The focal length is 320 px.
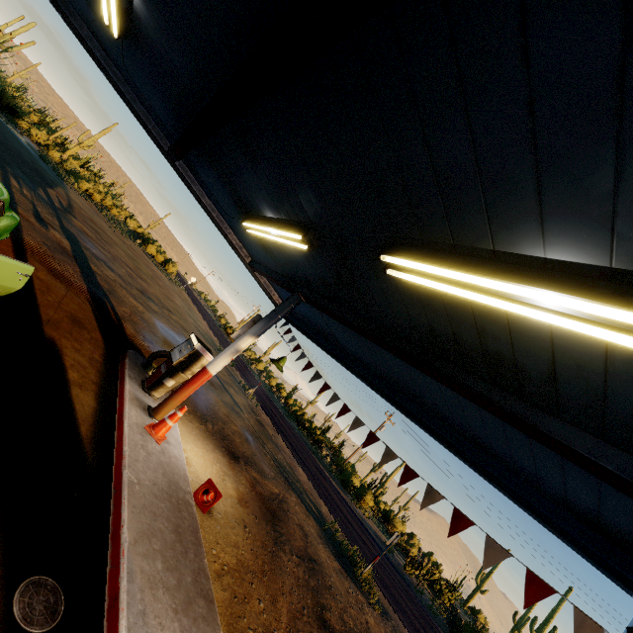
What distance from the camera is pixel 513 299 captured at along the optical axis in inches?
86.0

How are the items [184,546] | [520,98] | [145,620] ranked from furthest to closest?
[184,546], [145,620], [520,98]

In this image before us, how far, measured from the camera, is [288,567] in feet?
22.2

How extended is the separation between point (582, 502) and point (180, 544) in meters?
5.02

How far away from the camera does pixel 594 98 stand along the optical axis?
127 centimetres

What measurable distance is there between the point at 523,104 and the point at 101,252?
1822 cm

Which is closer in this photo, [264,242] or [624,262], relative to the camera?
[624,262]

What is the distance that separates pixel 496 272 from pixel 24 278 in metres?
5.83

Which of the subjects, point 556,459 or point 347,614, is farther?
point 347,614

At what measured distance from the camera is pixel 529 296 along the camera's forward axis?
6.33 ft

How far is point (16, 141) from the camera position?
63.4ft

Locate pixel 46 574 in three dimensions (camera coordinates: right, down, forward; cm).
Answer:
(-238, 227, 279)

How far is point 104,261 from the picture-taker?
1432cm

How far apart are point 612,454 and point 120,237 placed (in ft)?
117

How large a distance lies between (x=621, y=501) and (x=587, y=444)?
1.02 metres

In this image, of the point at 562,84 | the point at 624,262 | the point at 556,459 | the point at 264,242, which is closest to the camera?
the point at 562,84

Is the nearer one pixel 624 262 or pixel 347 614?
pixel 624 262

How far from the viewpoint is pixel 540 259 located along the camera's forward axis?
1954 mm

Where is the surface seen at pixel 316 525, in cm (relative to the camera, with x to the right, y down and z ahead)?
(-2, 712, 1077)

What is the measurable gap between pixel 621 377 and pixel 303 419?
120ft

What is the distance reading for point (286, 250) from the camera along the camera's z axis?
249 inches

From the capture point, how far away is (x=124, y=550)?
3.41m

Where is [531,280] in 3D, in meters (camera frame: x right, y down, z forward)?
(1.33, -0.22, 1.96)
